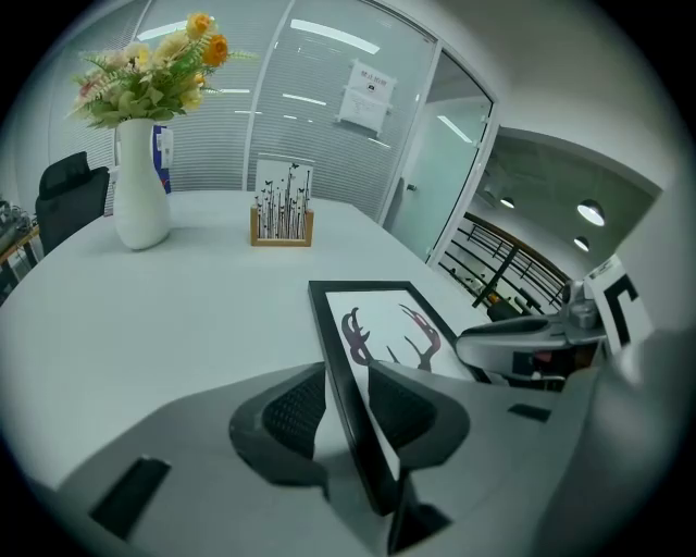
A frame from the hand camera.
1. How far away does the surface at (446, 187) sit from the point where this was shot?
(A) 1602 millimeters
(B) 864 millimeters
(A)
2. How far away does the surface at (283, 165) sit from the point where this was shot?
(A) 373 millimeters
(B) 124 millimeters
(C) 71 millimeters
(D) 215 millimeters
(D)
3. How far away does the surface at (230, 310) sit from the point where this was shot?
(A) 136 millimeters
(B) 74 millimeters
(A)
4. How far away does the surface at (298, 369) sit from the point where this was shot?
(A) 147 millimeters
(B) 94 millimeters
(B)
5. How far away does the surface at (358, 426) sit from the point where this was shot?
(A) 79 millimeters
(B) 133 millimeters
(A)
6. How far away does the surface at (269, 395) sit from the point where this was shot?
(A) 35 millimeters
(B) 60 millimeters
(B)
